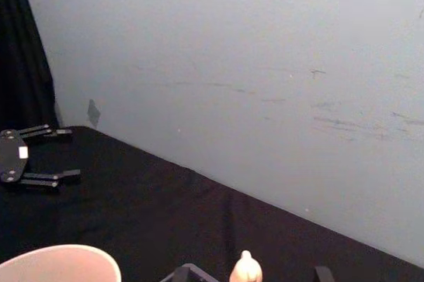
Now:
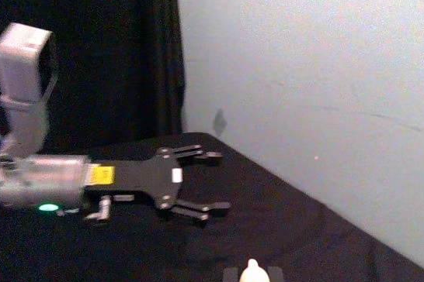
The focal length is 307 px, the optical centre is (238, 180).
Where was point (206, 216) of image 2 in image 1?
[56, 183]
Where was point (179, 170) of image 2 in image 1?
[25, 147]
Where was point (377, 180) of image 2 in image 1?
[225, 140]
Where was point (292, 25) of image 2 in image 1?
[135, 12]
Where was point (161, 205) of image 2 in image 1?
[7, 179]
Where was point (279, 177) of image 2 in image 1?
[154, 154]
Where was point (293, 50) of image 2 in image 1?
[141, 35]
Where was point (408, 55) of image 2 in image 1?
[223, 31]
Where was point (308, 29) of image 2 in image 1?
[149, 14]
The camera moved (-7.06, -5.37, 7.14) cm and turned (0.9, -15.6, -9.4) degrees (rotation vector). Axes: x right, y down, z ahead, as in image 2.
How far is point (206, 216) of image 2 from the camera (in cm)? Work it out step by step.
In image 1: (56, 183)
Lens distortion: small
Corrected for the turn = (56, 183) rotated by (-0.9, 15.6, 9.4) degrees = (156, 167)
Parallax in x = 156 − 206 = -50 px
Pixels from centre = 156 − 238 = -82 px
Depth = (focal length × move right − pixels from centre × move ahead) / parallax = (307 × (-7.06) − (-82) × 7.14) / (-50) = (-2167.42 − (-585.48)) / (-50) = -1581.94 / (-50) = 31.6 cm
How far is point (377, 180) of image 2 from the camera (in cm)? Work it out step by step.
In image 1: (225, 140)
Lens distortion: small
Corrected for the turn = (225, 140) rotated by (-0.9, 15.6, 9.4) degrees = (316, 149)
Parallax in x = 316 − 377 = -61 px
Pixels from centre = 316 − 238 = 78 px
Depth = (focal length × move right − pixels from centre × move ahead) / parallax = (307 × (-7.06) − 78 × 7.14) / (-61) = (-2167.42 − 556.92) / (-61) = -2724.34 / (-61) = 44.7 cm
